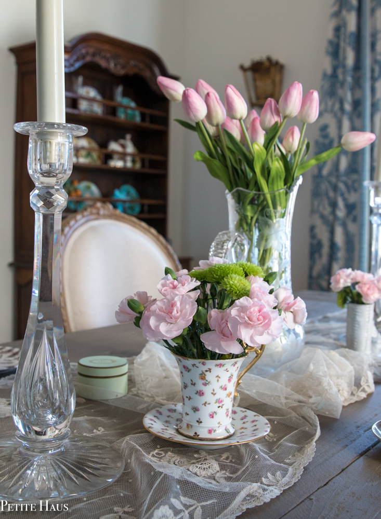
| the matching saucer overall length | 14.6 cm |
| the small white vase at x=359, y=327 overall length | 7.8 cm |
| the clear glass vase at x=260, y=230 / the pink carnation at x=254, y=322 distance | 35.0 cm |
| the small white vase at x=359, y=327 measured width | 4.2 cm |
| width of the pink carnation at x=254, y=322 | 5.8 cm |
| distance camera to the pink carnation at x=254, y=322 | 79.3 cm |
